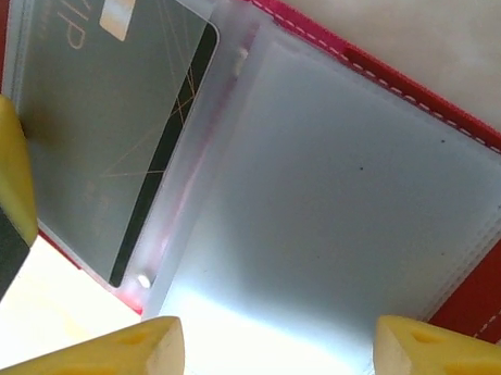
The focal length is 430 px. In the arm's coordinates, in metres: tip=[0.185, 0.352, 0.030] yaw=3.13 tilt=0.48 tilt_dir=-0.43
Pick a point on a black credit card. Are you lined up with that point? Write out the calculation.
Black credit card: at (115, 62)
Spot straight below the gripper: (302, 305)
Error right in the picture ≈ -0.048 m
Error up in the picture ≈ 0.058 m
Picture right, in the arm's axes = (cos(yaw), sin(yaw)) = (cos(3.13), sin(3.13)) = (-1.000, 0.012)
Picture up, in the arm's axes = (-sin(yaw), cos(yaw)) = (-0.012, -1.000)
Move = error right × picture right + error up × picture up = -0.048 × (-1.000, 0.012) + 0.058 × (-0.012, -1.000) = (0.047, -0.059) m
Goal = tip + move = (0.185, 0.352) + (0.047, -0.059) = (0.232, 0.293) m
Length of the move = √(0.047² + (-0.059)²) = 0.075 m
Lined up (within 0.02 m)? 0.075 ≥ 0.02, so no
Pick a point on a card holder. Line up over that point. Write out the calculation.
Card holder: at (330, 198)
Spot straight below the gripper: (302, 305)
Error right in the picture ≈ 0.006 m
Error up in the picture ≈ 0.029 m
Picture right, in the arm's axes = (cos(yaw), sin(yaw)) = (cos(3.13), sin(3.13)) = (-1.000, 0.012)
Picture up, in the arm's axes = (-sin(yaw), cos(yaw)) = (-0.012, -1.000)
Move = error right × picture right + error up × picture up = 0.006 × (-1.000, 0.012) + 0.029 × (-0.012, -1.000) = (-0.006, -0.029) m
Goal = tip + move = (0.185, 0.352) + (-0.006, -0.029) = (0.179, 0.323) m
Length of the move = √((-0.006)² + (-0.029)²) = 0.030 m
Lined up to begin with (within 0.02 m)? 0.030 ≥ 0.02, so no
